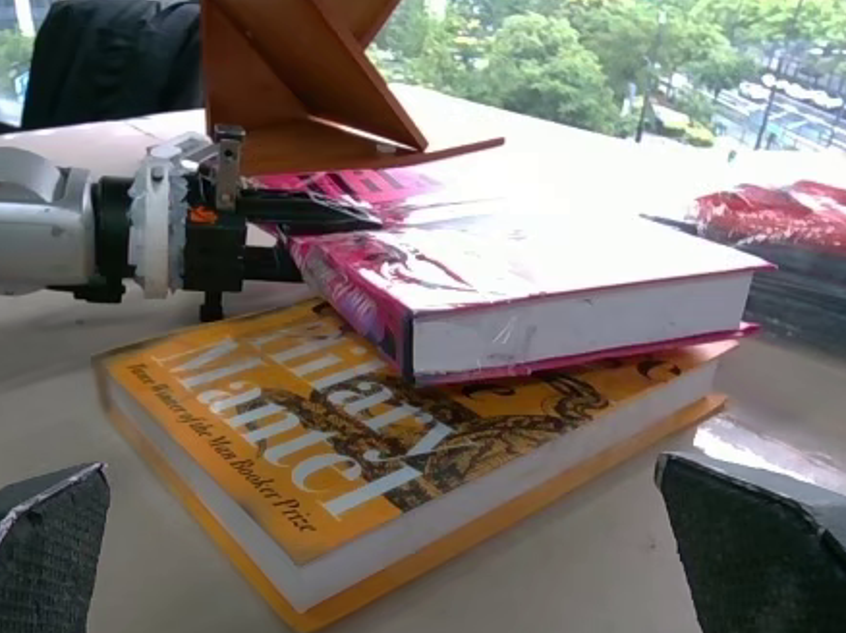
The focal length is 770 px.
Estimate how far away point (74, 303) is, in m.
0.43
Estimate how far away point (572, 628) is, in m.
0.24
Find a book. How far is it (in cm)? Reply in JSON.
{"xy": [462, 298], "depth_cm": 27.3}
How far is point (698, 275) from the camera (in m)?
0.29
